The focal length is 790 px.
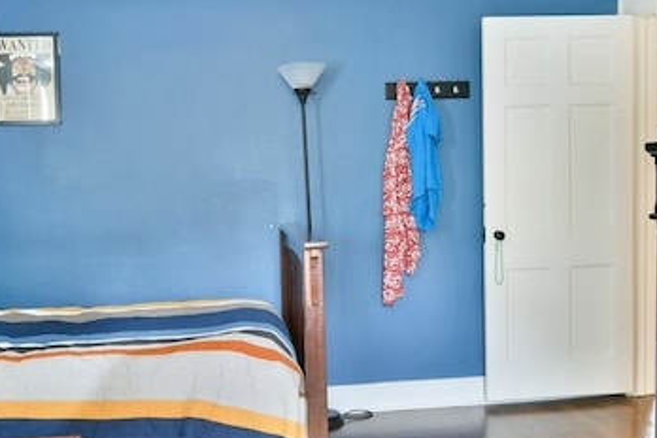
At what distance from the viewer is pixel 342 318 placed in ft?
13.8

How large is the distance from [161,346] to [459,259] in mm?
1974

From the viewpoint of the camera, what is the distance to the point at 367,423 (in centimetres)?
390

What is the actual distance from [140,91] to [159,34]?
0.30 meters

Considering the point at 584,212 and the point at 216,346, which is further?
the point at 584,212

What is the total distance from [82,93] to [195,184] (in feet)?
2.37

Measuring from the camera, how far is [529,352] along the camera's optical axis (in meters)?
4.14

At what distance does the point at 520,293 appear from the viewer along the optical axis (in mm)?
4132

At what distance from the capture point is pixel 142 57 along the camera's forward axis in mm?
4056

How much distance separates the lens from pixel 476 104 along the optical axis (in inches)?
166

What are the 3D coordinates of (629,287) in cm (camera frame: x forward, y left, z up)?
(422, -161, -37)

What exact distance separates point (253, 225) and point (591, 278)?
5.93 feet

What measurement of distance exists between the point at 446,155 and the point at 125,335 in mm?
1990

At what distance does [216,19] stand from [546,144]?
1.81 meters

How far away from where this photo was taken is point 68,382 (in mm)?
2510

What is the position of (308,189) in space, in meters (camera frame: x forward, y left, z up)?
(4.09, 0.10, 0.15)

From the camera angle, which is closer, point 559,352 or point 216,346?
point 216,346

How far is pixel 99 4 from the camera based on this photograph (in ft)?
13.2

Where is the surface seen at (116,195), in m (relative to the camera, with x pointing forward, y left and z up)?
(4.07, 1.09, 0.12)

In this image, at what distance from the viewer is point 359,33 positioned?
4155 mm

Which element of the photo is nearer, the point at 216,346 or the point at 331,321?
the point at 216,346
